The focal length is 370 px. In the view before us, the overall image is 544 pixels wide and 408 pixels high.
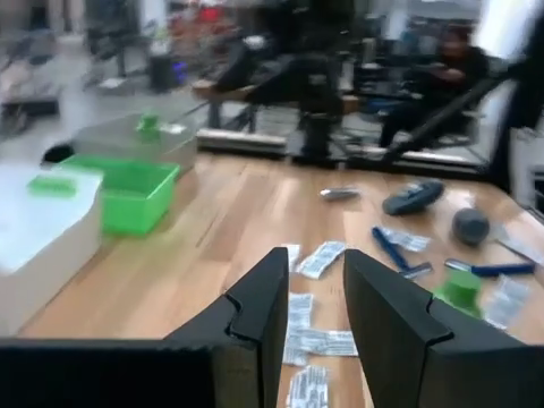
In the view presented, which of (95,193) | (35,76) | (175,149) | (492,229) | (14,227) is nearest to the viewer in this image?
(95,193)

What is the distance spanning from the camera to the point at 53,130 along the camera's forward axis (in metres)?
3.641

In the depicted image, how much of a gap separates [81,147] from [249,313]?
56.0cm

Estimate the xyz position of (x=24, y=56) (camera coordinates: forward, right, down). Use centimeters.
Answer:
(373.6, -248.1, -148.3)

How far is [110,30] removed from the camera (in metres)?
3.878

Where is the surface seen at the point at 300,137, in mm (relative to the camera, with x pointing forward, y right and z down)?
(791, 63, -142)

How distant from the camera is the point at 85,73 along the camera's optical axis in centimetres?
410.1

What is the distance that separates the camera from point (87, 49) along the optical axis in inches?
158.92

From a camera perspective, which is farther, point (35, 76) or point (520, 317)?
point (35, 76)

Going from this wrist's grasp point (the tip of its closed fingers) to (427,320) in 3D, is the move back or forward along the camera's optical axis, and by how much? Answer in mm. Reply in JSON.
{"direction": "back", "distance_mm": 45}

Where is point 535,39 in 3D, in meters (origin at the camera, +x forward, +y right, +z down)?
(0.617, 0.456, -0.285)

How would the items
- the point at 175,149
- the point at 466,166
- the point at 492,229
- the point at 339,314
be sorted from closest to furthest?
1. the point at 339,314
2. the point at 492,229
3. the point at 175,149
4. the point at 466,166

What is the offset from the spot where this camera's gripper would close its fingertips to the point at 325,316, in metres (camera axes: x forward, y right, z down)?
(0.236, 0.037, 0.087)

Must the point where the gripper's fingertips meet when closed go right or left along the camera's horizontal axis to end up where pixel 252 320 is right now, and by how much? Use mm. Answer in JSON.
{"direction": "left", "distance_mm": 17}

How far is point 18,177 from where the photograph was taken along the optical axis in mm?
415

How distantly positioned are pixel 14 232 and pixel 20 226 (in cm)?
1.0

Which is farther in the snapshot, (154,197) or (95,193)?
(154,197)

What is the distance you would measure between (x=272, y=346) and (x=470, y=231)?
1.551 feet

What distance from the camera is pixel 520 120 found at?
66.9cm

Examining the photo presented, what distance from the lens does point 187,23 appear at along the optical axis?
3710 mm

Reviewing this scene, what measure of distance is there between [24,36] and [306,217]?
4377mm

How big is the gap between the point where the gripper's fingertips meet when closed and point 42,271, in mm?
300

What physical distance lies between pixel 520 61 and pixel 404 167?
0.270m

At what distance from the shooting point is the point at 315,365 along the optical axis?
0.955 ft

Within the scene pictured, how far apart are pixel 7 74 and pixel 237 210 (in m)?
4.198

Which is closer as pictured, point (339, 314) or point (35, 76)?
point (339, 314)

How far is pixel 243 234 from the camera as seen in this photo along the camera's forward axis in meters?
0.471
